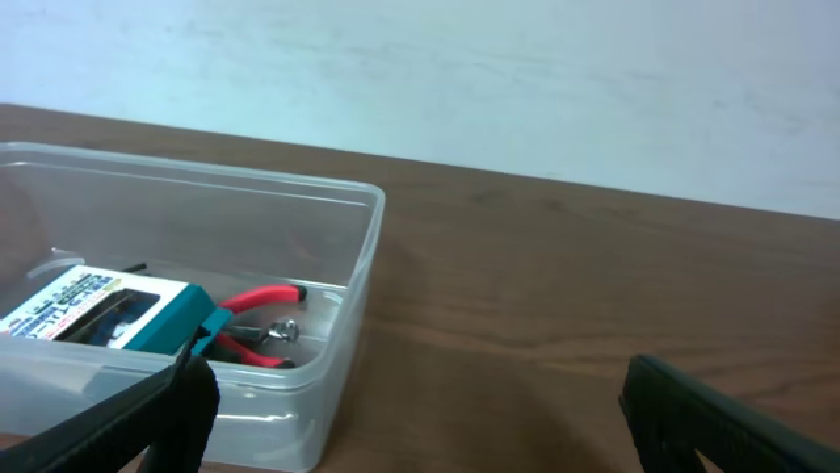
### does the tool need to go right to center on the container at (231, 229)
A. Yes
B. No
B

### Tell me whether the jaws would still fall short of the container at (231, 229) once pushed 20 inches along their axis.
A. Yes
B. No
B

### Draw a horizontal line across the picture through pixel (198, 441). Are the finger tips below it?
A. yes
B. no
B

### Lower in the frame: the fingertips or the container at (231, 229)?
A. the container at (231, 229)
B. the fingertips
B

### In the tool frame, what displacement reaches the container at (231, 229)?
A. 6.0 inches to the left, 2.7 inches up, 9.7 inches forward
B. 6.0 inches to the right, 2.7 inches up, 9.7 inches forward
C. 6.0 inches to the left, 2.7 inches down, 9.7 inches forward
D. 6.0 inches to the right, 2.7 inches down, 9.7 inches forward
C

